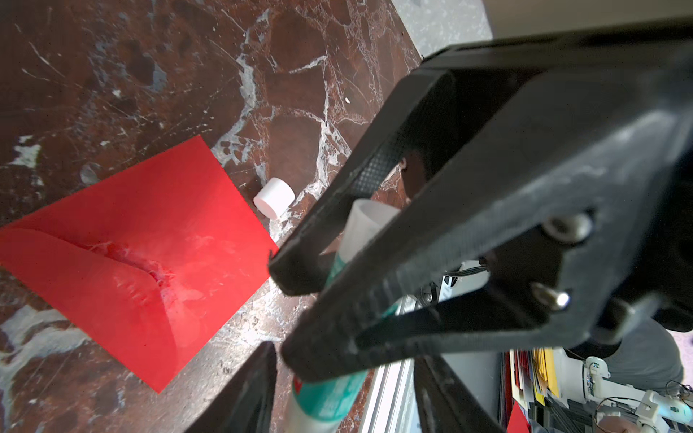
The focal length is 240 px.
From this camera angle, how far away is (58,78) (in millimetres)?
129

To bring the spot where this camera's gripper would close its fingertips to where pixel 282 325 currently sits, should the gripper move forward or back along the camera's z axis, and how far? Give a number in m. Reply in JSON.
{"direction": "forward", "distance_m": 0.108}

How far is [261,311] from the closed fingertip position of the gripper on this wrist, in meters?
0.12

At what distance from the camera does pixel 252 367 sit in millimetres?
78

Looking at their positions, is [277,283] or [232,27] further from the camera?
[232,27]

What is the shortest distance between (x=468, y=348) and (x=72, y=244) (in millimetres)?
186

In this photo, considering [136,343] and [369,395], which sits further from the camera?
[369,395]

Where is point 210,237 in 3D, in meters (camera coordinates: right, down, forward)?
(-0.095, 0.014, 0.171)

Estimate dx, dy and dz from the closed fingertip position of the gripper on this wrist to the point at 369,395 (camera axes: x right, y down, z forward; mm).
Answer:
(26, 131, 166)

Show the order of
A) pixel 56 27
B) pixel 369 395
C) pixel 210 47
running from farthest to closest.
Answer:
pixel 369 395 → pixel 210 47 → pixel 56 27

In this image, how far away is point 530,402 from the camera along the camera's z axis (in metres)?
0.52

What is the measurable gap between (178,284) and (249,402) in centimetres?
11.6

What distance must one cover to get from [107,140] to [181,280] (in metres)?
0.09

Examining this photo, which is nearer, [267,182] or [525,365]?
[267,182]

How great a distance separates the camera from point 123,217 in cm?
14.1

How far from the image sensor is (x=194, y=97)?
0.17m

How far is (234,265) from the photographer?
0.18 metres

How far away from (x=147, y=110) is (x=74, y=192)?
0.196 feet

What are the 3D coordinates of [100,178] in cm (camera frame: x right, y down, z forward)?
(-13.9, -2.0, 13.7)

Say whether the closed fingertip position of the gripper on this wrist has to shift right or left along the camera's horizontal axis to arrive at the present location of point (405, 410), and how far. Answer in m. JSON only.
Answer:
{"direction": "right", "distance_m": 0.074}

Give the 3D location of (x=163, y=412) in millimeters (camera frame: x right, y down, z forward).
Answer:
(-111, 112, 147)

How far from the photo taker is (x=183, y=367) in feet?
0.51

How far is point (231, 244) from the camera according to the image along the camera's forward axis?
18.0cm

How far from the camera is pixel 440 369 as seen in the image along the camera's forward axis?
76 mm

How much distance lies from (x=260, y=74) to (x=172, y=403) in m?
0.23

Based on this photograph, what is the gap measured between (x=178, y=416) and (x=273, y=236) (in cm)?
12.3

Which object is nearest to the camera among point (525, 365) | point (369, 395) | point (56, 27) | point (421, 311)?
point (421, 311)
